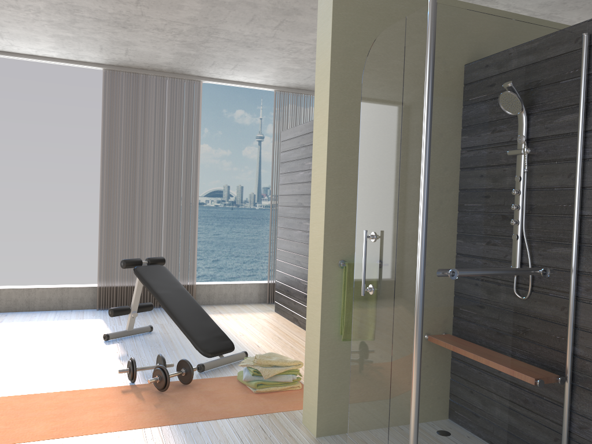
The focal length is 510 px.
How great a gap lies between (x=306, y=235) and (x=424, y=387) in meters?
3.31

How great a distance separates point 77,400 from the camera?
319cm

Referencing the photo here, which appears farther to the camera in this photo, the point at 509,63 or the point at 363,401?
the point at 363,401

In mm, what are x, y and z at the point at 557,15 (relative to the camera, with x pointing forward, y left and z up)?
(3857, -1964, 1551)

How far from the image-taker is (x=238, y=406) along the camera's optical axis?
3.20m

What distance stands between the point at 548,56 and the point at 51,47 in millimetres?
4718

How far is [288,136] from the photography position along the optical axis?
229 inches

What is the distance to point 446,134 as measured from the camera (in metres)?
2.02

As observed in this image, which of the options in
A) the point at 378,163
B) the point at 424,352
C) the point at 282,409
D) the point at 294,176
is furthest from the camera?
the point at 294,176

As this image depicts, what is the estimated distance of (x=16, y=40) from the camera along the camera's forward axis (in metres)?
4.96

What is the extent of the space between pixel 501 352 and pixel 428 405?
0.41 m

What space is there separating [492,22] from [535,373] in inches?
59.0

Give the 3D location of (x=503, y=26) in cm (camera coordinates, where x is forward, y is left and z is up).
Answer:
(210, -85, 80)

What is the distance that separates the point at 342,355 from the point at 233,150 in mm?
34110

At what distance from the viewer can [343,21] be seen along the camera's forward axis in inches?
109

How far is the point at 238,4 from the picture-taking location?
3.87 m

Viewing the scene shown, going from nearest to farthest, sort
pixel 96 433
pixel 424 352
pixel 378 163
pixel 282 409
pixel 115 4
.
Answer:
pixel 424 352, pixel 378 163, pixel 96 433, pixel 282 409, pixel 115 4

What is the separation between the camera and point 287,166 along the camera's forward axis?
19.1 feet

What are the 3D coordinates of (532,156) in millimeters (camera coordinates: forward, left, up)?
(2184, -1009, 280)

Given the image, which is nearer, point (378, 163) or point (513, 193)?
point (513, 193)

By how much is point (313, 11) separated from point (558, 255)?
8.68ft

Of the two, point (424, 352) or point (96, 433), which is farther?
point (96, 433)

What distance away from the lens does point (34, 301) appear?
18.6ft
